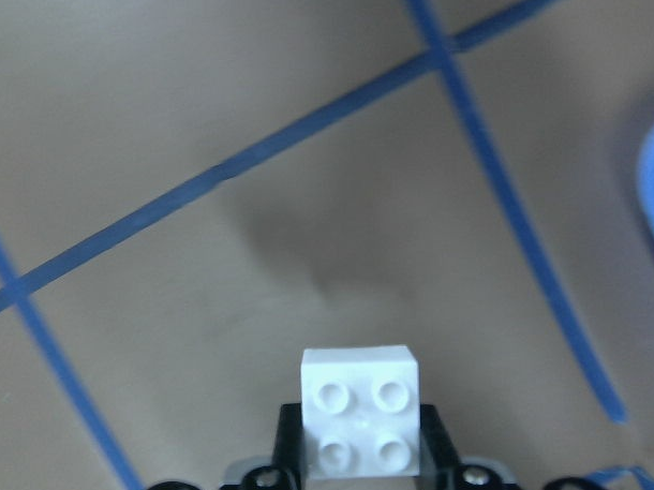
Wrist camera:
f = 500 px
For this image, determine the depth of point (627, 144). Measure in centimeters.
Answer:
22.7 cm.
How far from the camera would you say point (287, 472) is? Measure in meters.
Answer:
0.115 m.
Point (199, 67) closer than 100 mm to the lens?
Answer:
No.
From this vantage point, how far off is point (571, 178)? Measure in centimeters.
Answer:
23.0 cm.
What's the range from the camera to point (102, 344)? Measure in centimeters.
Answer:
24.5 cm.
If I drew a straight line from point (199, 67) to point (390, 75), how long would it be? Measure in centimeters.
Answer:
8.9 cm.
